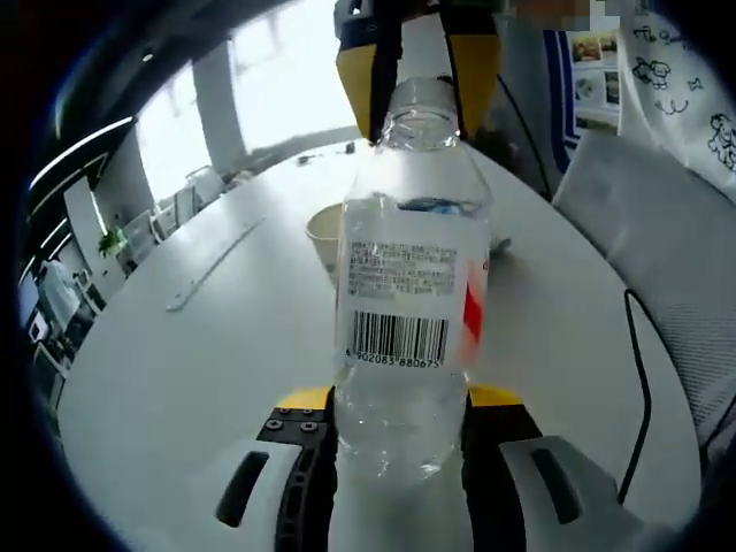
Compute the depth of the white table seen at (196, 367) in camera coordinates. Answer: Approx. 173 mm
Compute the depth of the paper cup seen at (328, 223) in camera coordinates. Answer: Approx. 190 mm
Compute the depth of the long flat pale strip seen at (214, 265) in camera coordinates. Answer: Approx. 335 mm
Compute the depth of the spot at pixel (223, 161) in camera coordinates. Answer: Approx. 2124 mm
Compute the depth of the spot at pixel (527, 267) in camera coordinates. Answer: Approx. 224 mm
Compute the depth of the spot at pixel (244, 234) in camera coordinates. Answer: Approx. 417 mm
